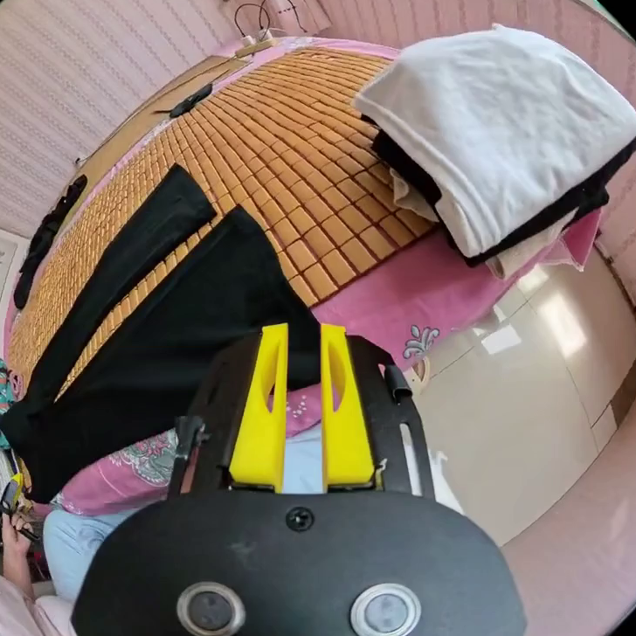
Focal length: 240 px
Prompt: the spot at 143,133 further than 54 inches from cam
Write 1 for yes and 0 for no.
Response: 0

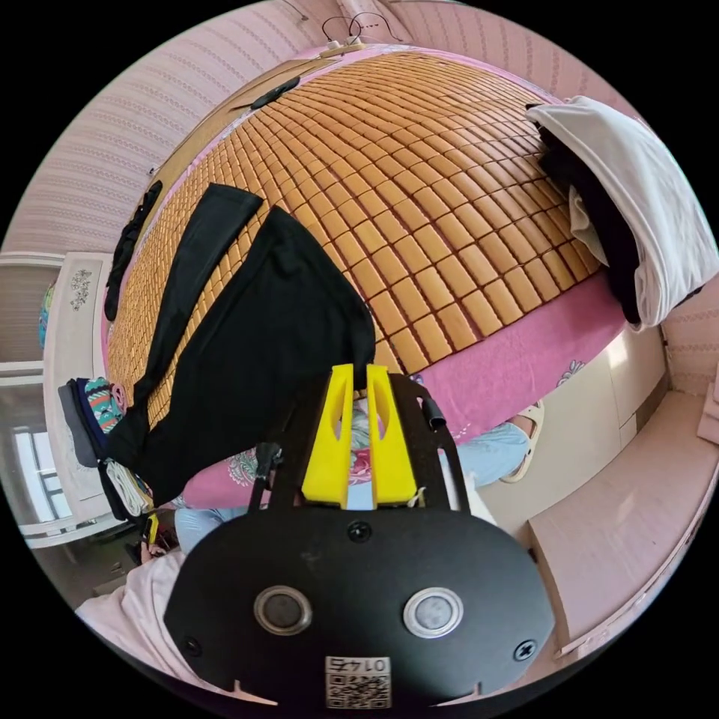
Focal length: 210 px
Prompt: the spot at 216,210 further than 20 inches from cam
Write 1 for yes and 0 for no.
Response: 0

